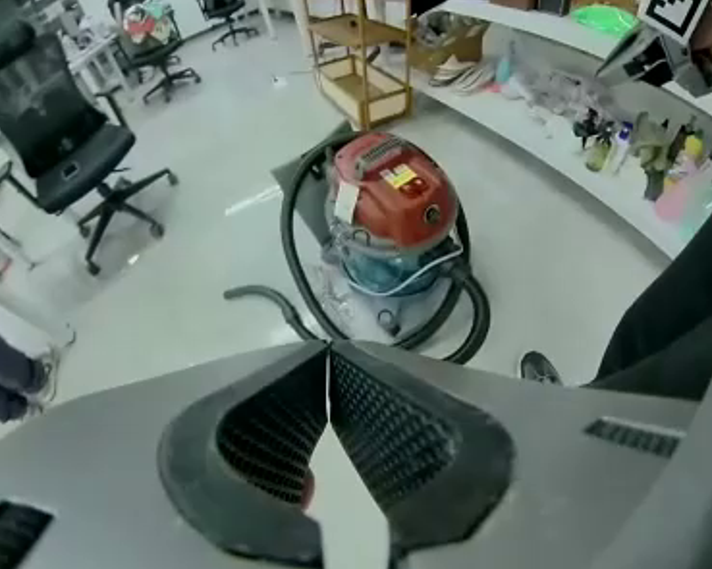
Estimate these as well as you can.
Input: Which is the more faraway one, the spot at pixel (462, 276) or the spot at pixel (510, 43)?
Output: the spot at pixel (510, 43)
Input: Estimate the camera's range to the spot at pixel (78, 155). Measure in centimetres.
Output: 88.8 centimetres
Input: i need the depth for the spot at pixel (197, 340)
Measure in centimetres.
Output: 92.7 centimetres
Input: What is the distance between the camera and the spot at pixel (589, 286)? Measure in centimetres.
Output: 83.7 centimetres
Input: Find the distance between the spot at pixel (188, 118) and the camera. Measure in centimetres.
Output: 174.3 centimetres
